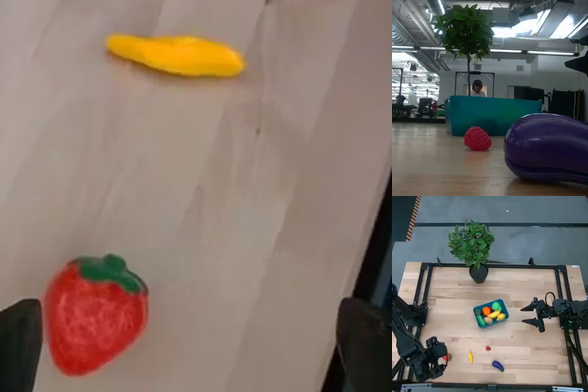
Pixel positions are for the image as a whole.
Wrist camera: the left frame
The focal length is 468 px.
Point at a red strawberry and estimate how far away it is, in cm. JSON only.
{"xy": [94, 314], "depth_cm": 17.4}
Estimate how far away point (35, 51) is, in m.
0.208
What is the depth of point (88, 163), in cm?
20.9
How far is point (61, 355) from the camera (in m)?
0.178
